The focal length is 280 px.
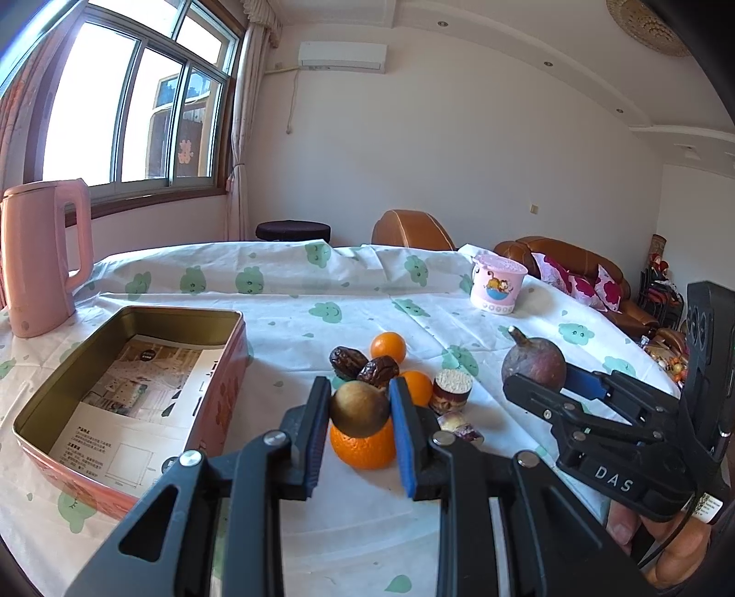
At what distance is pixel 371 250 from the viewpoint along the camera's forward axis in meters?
0.503

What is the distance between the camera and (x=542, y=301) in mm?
444

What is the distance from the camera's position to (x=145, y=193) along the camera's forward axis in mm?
1120

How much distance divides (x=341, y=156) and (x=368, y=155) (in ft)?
0.808

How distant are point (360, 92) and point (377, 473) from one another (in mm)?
2776

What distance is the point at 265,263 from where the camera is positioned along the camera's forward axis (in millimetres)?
421

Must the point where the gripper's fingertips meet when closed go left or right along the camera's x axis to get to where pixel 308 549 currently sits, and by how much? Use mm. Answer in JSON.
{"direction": "left", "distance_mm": 27}

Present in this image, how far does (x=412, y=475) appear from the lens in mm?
68

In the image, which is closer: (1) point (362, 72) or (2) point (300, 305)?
(2) point (300, 305)

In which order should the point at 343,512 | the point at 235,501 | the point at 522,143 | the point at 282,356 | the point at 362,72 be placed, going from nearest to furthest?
the point at 235,501
the point at 343,512
the point at 282,356
the point at 362,72
the point at 522,143

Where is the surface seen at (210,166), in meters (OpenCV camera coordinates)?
(-1.203, -1.189, 1.810)

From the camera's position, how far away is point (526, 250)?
2227 mm

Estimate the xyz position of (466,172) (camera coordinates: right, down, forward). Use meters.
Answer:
(1.001, -1.329, 2.269)

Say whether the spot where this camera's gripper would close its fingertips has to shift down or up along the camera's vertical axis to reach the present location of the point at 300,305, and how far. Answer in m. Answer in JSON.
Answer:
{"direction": "up", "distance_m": 0.047}

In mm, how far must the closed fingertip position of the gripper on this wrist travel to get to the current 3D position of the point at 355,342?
181

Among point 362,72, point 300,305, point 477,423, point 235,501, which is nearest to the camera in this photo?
point 235,501

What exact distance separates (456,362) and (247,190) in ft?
8.520

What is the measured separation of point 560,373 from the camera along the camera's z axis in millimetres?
144

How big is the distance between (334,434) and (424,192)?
101.58 inches

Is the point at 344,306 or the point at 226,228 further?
the point at 226,228

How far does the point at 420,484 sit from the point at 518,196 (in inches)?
119.30

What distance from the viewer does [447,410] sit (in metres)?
0.214

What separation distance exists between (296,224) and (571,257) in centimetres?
270.3

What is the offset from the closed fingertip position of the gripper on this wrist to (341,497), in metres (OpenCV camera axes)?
(-0.011, 0.076, 0.013)

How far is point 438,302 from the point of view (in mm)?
461

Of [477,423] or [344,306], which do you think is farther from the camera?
[344,306]

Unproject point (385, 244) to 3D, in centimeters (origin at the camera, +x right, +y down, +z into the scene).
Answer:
(16.6, -44.2, 175.5)
